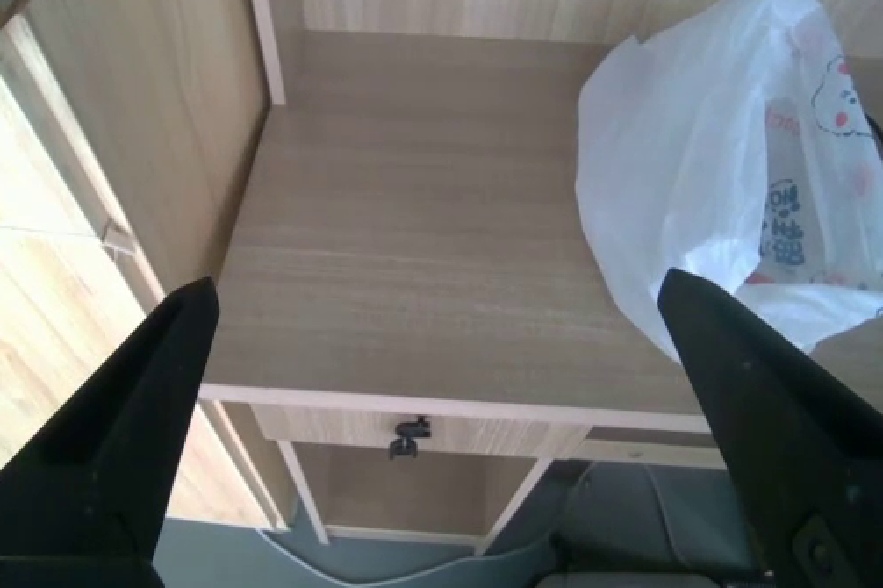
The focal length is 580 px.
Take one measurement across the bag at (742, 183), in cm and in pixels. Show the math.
Physical size: about 24.5 cm
Edge pixels: (591, 247), (874, 129)
Size in pixels = sqrt((874 - 591)^2 + (247 - 129)^2) = 307 px
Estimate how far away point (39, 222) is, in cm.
35.5
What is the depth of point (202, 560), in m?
1.036
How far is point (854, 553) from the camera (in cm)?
7.5
